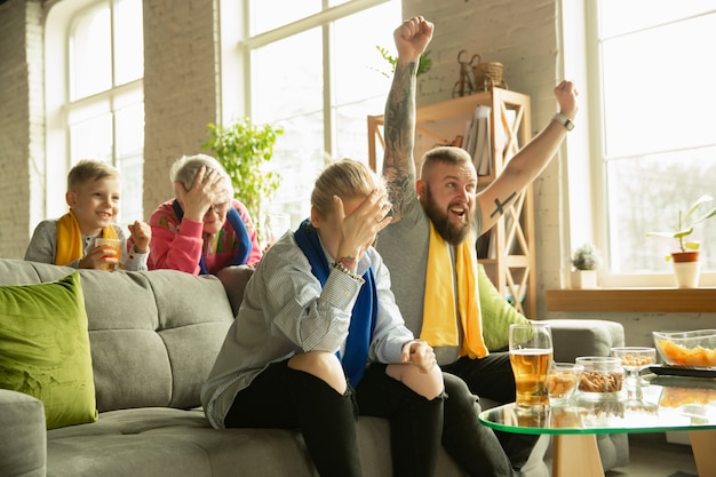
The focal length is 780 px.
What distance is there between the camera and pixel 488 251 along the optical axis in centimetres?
380

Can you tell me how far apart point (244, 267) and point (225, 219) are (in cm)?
38

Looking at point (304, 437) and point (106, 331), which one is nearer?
point (304, 437)

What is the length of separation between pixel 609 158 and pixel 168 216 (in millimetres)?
2313

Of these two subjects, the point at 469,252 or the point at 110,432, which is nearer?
the point at 110,432

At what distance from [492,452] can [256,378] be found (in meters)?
0.66

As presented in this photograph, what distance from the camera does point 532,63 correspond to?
4.07 meters

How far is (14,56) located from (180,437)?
7519 mm

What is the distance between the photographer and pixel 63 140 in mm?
8156

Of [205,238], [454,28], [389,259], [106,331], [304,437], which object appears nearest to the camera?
[304,437]

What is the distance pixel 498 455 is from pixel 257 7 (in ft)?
16.3

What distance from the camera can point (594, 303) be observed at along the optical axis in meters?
3.69

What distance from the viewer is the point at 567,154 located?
13.0 feet

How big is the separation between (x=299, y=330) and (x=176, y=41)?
517cm

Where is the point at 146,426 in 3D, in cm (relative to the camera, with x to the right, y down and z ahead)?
(-51, 45, 187)

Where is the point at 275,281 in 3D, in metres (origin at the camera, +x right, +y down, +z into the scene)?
(-0.19, 0.10, 1.83)

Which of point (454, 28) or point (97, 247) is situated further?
point (454, 28)

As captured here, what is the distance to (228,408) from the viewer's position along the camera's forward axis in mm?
1861

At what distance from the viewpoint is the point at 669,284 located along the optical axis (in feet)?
12.2

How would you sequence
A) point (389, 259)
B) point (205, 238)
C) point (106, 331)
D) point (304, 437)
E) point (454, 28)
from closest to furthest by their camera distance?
point (304, 437), point (106, 331), point (389, 259), point (205, 238), point (454, 28)

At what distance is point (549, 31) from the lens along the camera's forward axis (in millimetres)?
3979

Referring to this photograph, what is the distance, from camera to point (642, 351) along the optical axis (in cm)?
192

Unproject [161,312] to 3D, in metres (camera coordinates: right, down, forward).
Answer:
(-0.59, 0.22, 2.35)
